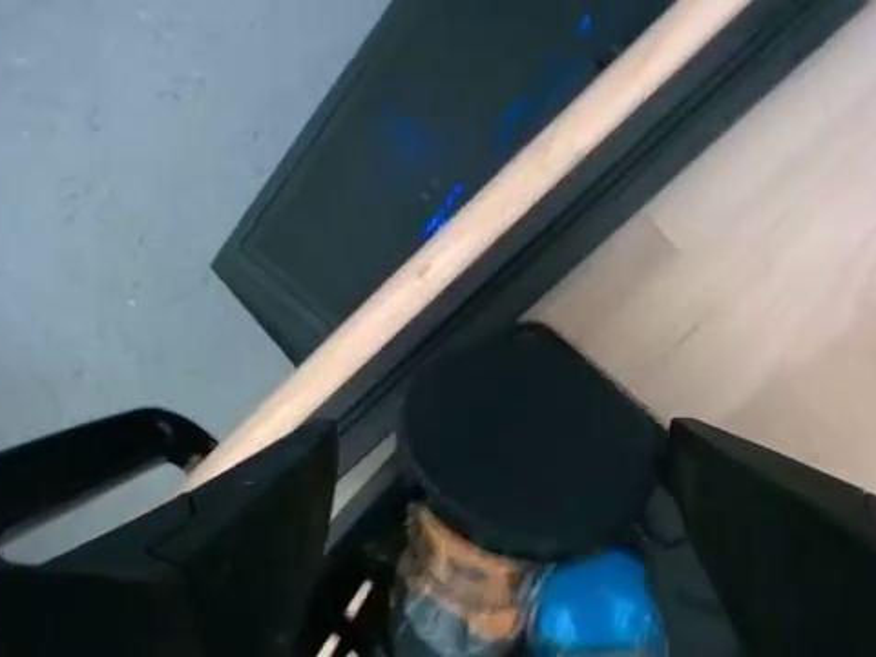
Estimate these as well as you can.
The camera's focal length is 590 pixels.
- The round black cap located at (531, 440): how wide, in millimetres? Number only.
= 45
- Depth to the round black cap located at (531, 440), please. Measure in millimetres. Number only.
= 105
